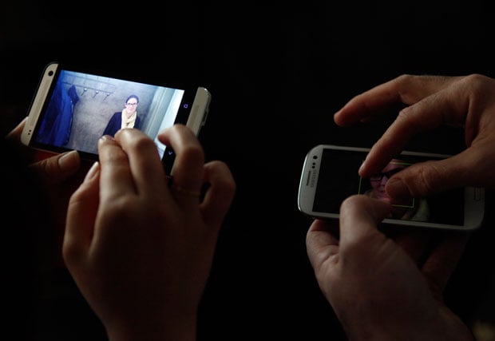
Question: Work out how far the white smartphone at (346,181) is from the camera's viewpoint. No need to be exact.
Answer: Close to 49 cm.

